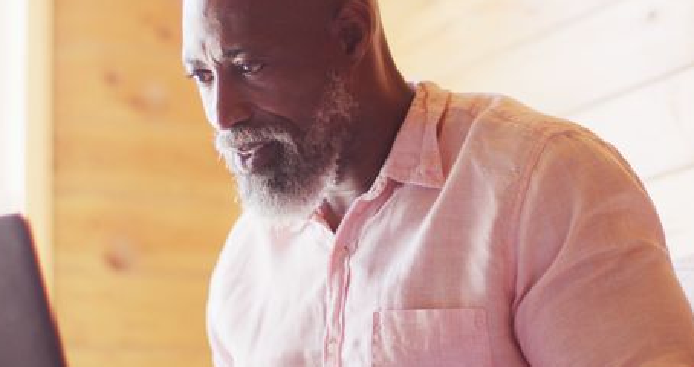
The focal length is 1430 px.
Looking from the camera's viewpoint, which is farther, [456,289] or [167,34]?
[167,34]

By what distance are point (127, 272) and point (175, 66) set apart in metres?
0.48

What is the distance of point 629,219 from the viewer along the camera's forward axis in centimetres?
149

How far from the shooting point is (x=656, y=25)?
2154 millimetres

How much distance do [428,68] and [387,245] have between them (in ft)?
3.75

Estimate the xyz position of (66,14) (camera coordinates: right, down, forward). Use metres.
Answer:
(-0.62, -0.37, 3.15)

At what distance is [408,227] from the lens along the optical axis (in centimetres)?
167

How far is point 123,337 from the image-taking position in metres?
3.09

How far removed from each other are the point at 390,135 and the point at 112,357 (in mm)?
1492

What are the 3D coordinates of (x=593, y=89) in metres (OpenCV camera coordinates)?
(0.40, -0.15, 2.29)

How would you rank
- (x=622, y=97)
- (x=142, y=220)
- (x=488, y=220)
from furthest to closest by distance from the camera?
(x=142, y=220)
(x=622, y=97)
(x=488, y=220)

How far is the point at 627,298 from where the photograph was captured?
56.6 inches

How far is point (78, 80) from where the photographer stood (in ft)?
10.3

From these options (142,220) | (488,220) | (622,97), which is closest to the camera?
(488,220)

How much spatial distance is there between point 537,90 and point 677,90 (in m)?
0.38

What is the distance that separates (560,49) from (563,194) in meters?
0.89

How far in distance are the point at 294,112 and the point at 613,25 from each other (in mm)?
727

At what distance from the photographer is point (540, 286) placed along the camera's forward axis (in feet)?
4.91

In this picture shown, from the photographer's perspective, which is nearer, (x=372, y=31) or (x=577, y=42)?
(x=372, y=31)

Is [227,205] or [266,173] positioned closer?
[266,173]

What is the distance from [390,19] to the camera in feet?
9.56

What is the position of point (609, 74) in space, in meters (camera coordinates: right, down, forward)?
(0.42, -0.17, 2.26)

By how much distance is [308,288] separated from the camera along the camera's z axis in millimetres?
1764
